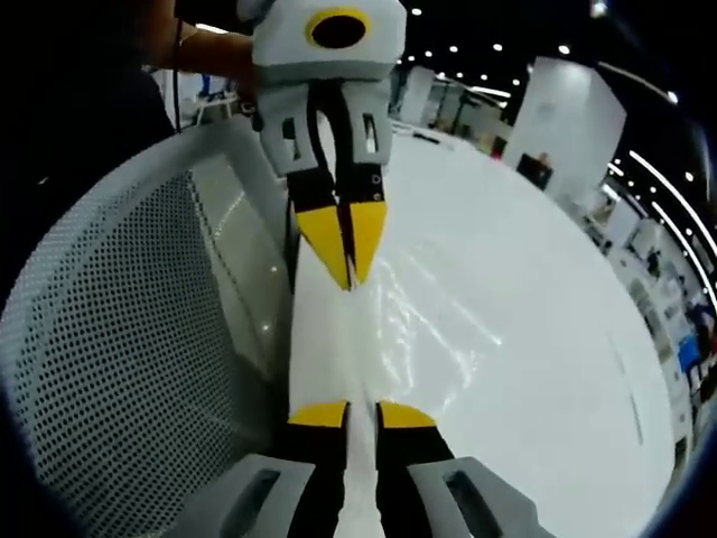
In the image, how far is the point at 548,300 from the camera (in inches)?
11.69

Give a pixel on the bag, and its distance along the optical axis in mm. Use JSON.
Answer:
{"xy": [415, 325], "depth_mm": 223}

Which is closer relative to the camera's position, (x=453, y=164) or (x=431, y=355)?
(x=431, y=355)

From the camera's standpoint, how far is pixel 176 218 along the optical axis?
13.6 centimetres

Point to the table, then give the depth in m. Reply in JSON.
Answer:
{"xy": [538, 336], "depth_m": 0.242}

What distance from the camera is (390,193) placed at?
1.354 feet

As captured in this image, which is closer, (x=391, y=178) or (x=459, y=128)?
(x=391, y=178)

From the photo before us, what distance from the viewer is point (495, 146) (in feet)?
8.193

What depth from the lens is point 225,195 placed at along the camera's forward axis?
192 mm

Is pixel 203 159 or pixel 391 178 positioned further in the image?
pixel 391 178

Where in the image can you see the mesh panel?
(112,359)

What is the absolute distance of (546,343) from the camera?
23.6cm

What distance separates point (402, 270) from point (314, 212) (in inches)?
6.65

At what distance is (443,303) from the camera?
0.818 ft

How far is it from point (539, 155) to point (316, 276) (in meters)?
3.050

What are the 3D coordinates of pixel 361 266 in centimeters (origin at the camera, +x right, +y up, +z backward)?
(0.1, 1.2, -13.5)

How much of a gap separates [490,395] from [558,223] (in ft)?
2.812

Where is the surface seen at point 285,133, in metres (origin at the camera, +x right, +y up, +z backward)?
(-0.042, 0.087, -0.109)

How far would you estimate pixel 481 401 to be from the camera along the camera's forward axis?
6.98 inches

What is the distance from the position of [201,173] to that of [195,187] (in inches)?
0.64
